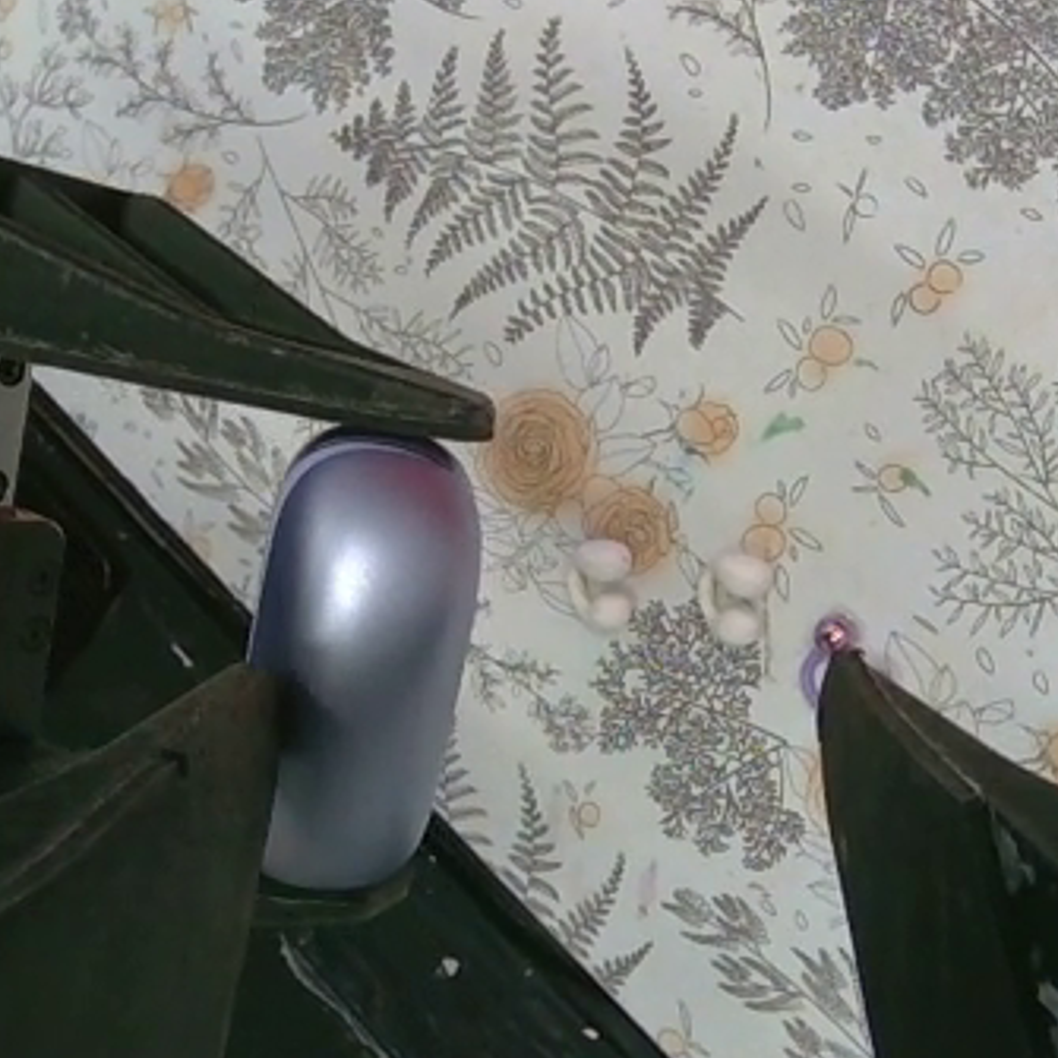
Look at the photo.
the glossy lavender charging case grip opening ... 1.1 in
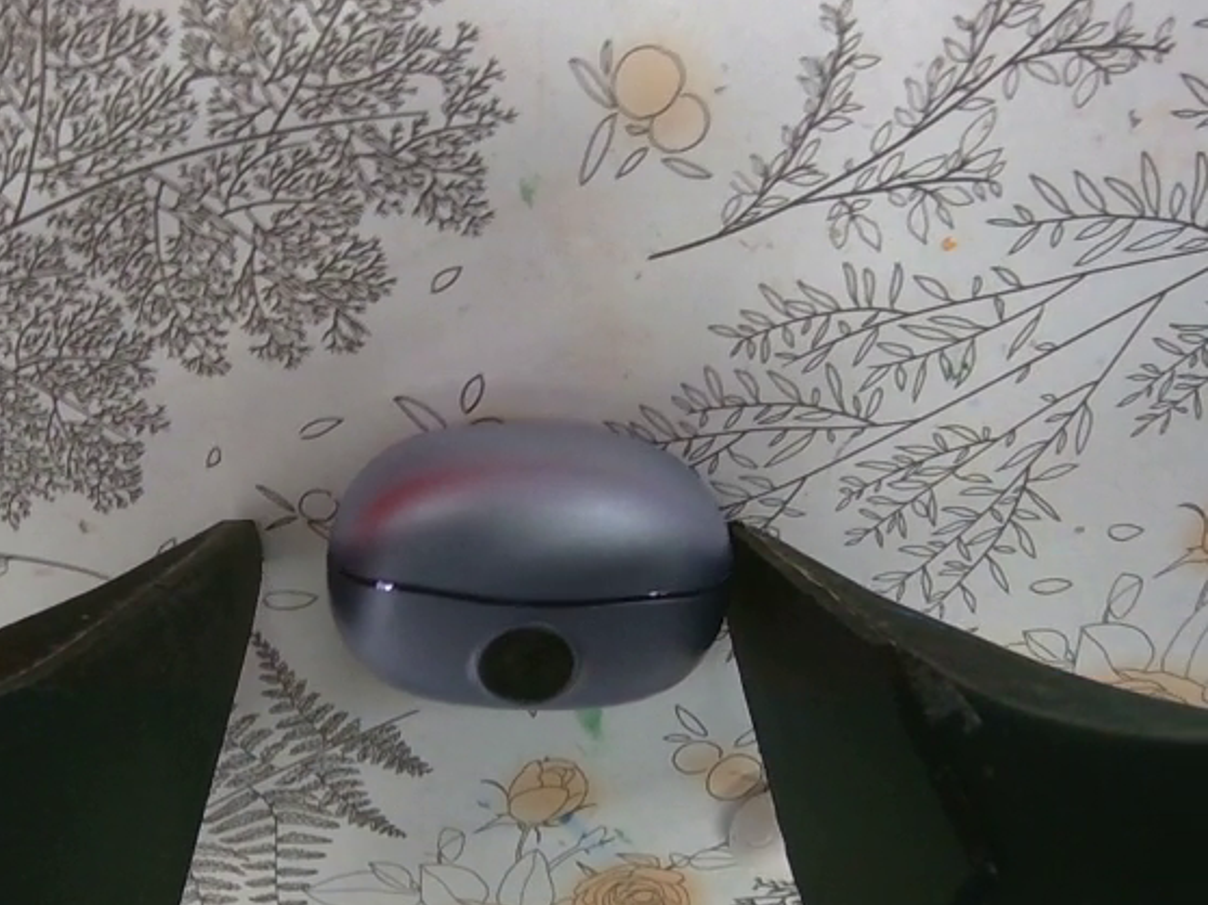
the lid grip opening ... 1.0 in
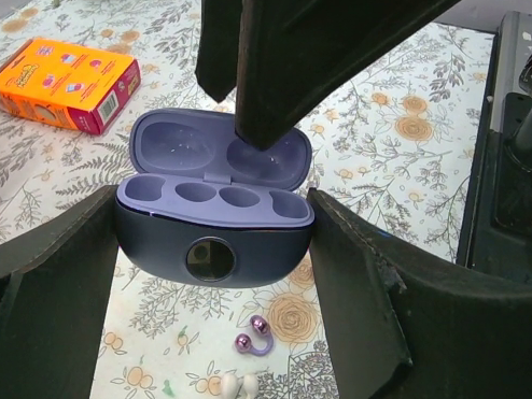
the lavender charging case grip opening ... 2.4 in
